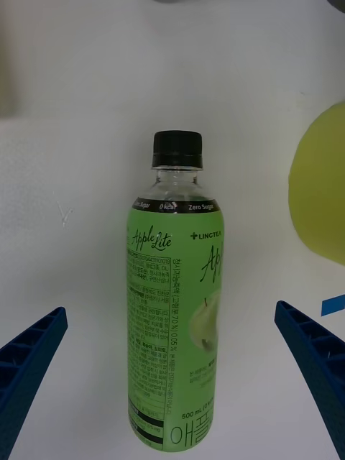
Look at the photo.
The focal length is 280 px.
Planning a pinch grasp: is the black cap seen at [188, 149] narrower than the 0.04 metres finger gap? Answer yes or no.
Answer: yes
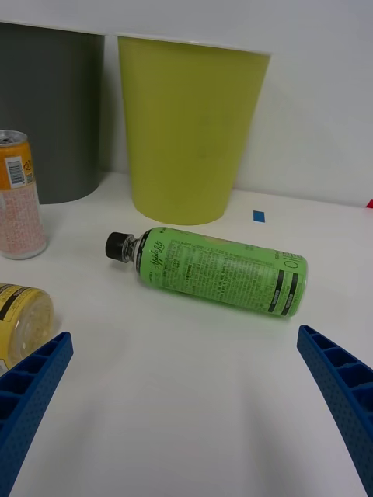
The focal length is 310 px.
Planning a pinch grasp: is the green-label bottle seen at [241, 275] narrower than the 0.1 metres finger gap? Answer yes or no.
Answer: yes
